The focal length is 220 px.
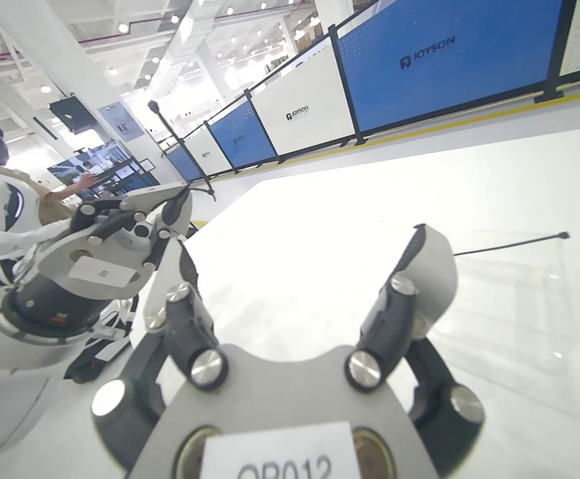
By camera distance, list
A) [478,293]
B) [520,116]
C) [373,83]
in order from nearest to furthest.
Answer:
1. [478,293]
2. [520,116]
3. [373,83]

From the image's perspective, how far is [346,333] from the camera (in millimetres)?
213

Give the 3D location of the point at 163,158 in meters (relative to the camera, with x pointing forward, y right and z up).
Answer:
(4.177, -2.660, 1.467)

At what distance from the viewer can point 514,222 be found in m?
0.229

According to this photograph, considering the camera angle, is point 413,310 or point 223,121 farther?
point 223,121

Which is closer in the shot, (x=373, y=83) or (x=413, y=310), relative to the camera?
(x=413, y=310)

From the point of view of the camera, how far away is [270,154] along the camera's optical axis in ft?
10.816

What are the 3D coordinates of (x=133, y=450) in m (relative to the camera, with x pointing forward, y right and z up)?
(0.051, -0.041, -0.057)

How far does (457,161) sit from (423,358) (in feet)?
1.306

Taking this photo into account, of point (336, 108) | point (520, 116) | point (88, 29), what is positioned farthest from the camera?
point (88, 29)

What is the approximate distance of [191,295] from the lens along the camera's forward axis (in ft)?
0.262

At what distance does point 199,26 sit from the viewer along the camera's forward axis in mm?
4566

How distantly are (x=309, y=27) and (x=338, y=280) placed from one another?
23.101 ft

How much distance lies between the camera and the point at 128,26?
4.031 m

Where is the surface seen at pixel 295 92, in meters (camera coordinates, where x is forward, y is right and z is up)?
(2.456, 0.029, 1.645)

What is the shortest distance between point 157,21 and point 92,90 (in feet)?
7.882

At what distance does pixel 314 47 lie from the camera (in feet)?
6.806

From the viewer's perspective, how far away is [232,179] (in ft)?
11.963

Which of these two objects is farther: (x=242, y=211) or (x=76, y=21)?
(x=76, y=21)

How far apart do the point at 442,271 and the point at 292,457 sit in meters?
0.077

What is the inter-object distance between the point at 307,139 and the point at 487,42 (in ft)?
5.886

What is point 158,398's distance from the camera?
0.065 metres

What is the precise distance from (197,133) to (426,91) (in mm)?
3582
